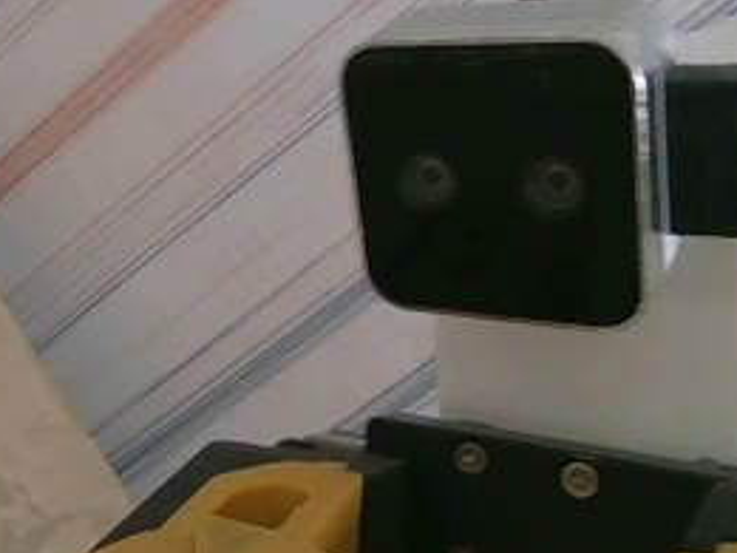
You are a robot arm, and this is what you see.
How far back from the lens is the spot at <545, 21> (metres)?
0.151
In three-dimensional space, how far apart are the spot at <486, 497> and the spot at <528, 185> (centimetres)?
4.6
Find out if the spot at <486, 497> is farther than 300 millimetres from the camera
no
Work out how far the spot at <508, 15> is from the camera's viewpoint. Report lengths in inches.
6.2
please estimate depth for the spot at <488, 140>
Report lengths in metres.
0.151
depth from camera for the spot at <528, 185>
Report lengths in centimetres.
15.2
